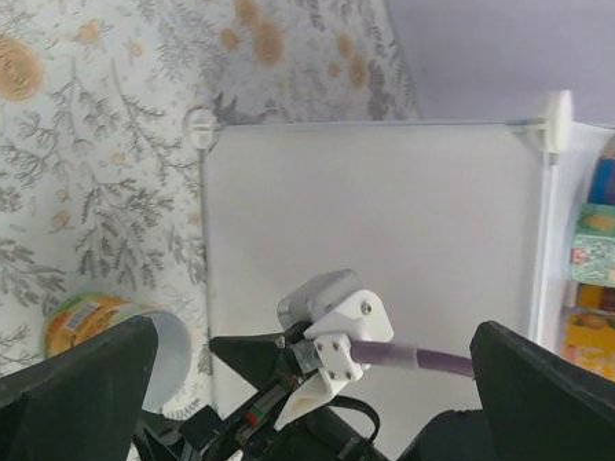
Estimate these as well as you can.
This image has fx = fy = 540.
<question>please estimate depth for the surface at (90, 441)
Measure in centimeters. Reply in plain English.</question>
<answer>The surface at (90, 441) sits 11.2 cm from the camera.</answer>
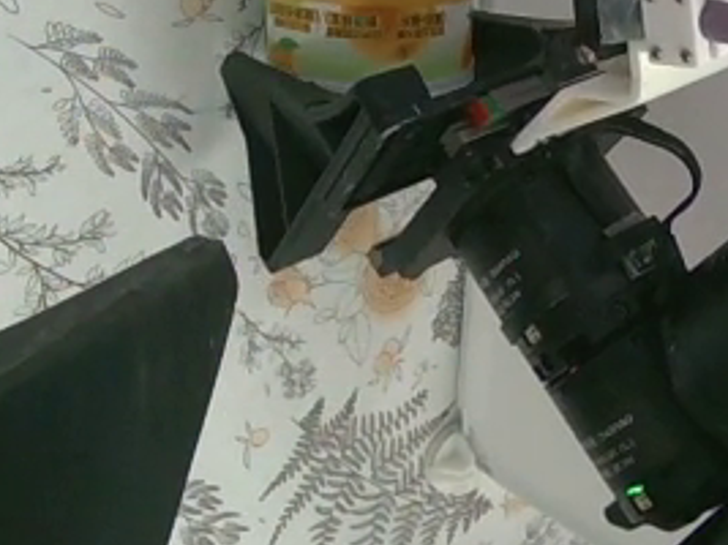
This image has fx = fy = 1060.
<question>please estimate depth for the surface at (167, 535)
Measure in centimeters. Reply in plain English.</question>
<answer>The surface at (167, 535) sits 14.4 cm from the camera.</answer>
